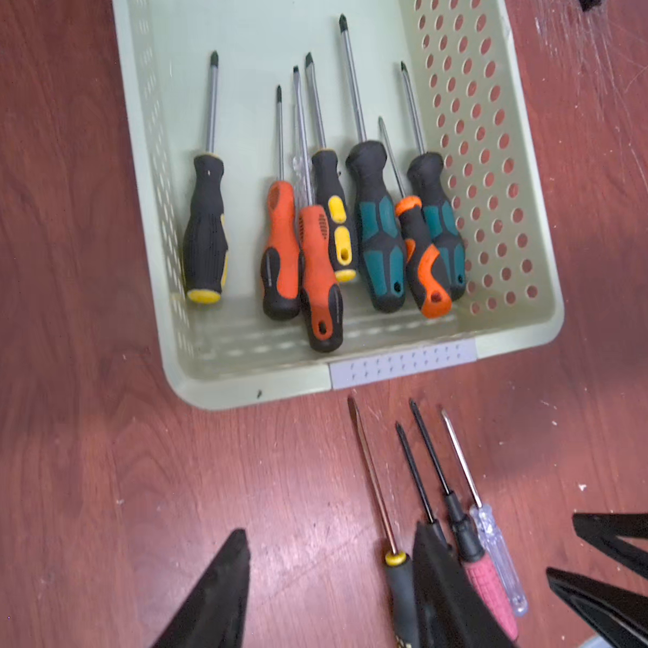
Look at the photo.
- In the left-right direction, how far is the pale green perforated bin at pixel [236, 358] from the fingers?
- Left: 6.3 cm.
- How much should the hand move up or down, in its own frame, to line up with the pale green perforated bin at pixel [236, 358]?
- Down: 3.1 cm.
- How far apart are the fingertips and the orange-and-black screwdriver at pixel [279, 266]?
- 15.6 cm.
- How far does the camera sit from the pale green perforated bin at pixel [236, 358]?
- 22.8 cm.
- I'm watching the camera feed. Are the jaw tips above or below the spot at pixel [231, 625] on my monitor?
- Above.
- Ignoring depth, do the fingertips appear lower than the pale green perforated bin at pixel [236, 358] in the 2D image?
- Yes.
